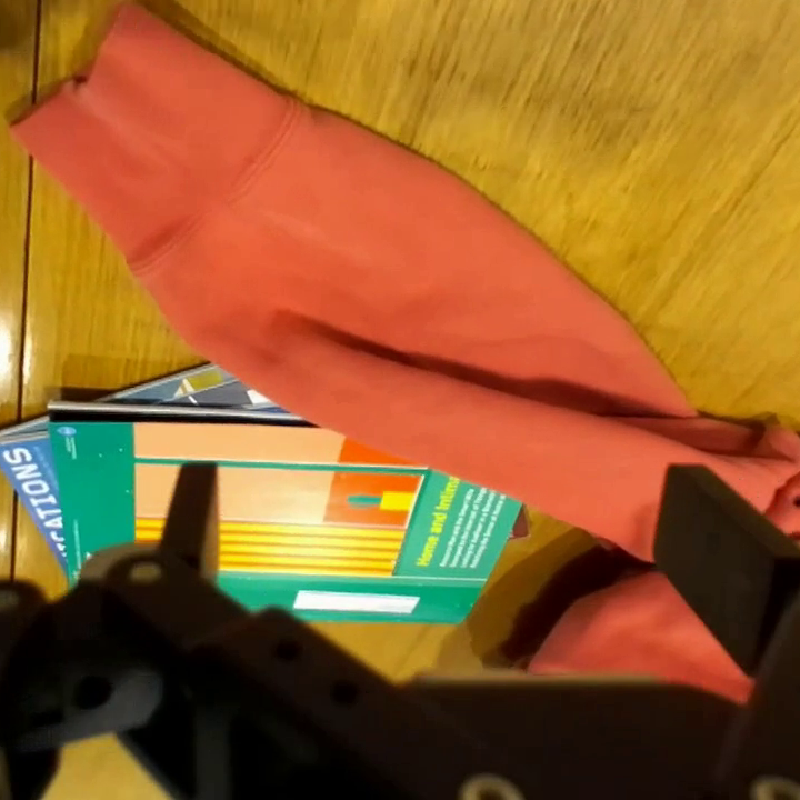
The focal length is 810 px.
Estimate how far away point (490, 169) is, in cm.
35.9
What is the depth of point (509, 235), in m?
0.377
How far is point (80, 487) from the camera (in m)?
0.463
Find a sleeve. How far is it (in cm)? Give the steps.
Position in the image: (365, 255)
Edges: (328, 425), (471, 188)
Apparent span = √((471 - 328)² + (425 - 188)²) = 277 px
Actual span ≈ 13.4 cm
Depth = focal length × actual span / apparent span = 810 × 13.4 / 277 = 39.2 cm
